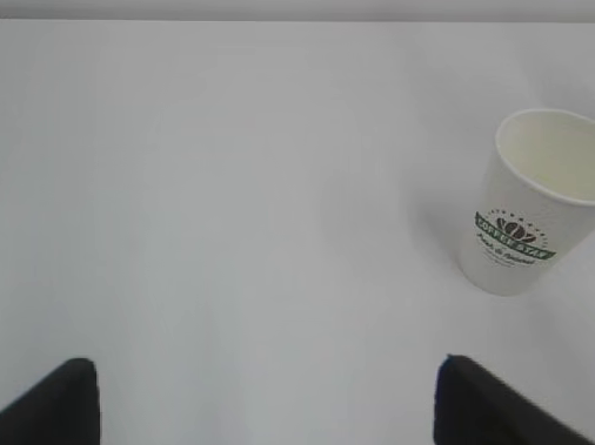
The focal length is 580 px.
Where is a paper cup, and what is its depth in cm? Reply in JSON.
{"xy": [540, 202], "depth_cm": 34.4}
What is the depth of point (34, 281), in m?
0.407
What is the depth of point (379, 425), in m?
0.358
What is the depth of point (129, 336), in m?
0.384
